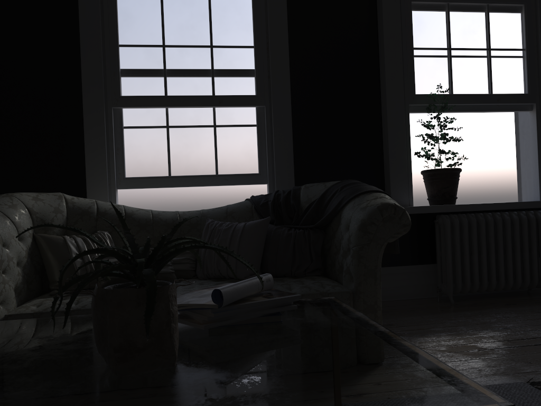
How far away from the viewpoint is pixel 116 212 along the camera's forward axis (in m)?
1.07

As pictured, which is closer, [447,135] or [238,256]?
[238,256]

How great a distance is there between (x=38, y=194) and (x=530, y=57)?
15.6ft

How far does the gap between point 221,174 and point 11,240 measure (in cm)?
192

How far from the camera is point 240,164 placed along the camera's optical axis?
172 inches

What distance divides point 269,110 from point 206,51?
779mm

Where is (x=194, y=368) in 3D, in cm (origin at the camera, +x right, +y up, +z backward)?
(-17, -36, -107)

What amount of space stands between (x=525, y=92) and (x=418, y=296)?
7.69 ft

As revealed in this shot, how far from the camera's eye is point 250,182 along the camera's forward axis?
4358mm

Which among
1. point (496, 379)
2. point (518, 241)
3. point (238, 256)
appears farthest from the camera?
point (518, 241)

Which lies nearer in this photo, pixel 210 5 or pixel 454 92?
pixel 210 5

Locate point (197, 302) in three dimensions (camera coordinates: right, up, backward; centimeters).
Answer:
(-21, -26, -136)

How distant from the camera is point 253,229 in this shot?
336cm

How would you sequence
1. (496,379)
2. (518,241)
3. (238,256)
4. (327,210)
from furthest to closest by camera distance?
(518,241), (327,210), (496,379), (238,256)

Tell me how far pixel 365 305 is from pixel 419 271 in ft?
6.63

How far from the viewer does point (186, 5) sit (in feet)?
14.0

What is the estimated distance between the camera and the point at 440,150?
4.27 m

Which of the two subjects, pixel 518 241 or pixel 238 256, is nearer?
pixel 238 256

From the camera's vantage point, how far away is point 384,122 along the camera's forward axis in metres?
4.54

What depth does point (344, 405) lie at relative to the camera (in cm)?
83

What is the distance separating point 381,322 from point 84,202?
2336mm

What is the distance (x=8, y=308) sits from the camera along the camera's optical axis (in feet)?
8.70

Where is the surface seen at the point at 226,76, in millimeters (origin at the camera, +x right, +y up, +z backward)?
(-401, 1249, -4305)
